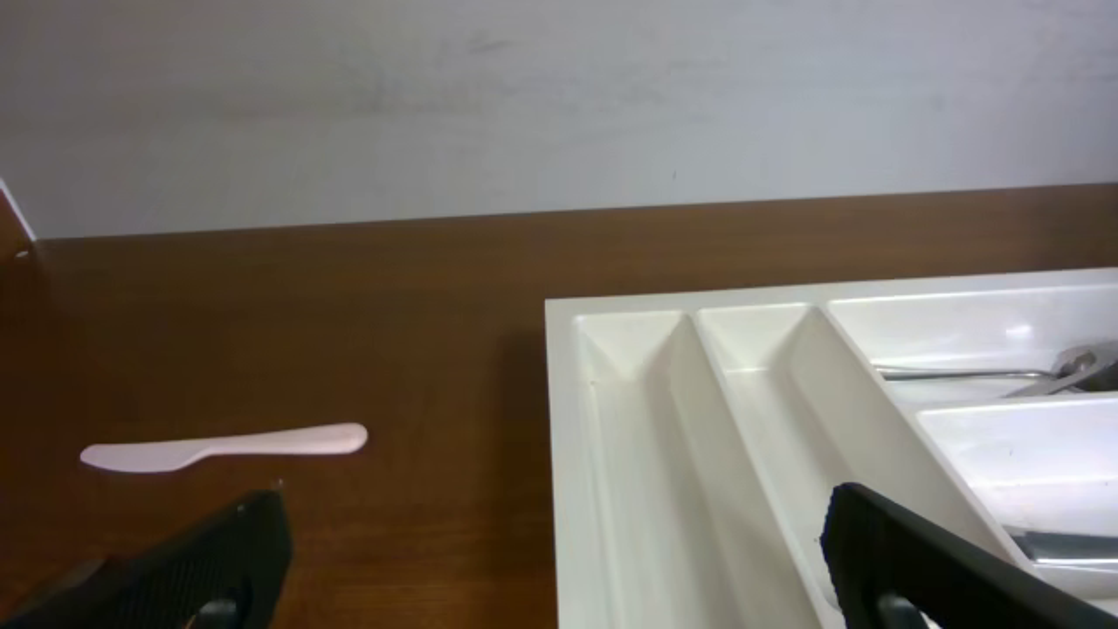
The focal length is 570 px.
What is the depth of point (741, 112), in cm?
57.4
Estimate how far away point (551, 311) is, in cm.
36.3
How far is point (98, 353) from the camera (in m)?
0.43
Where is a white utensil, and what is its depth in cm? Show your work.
Pixel: (339, 437)
Endpoints: (85, 462), (365, 437)
Size in pixels = sqrt((365 - 85)^2 + (462 - 437)^2) = 281 px
Physical size: about 17.0 cm
Distance from the camera = focal length * physical size / size in pixels = 570 * 17.0 / 281 = 34.5 cm
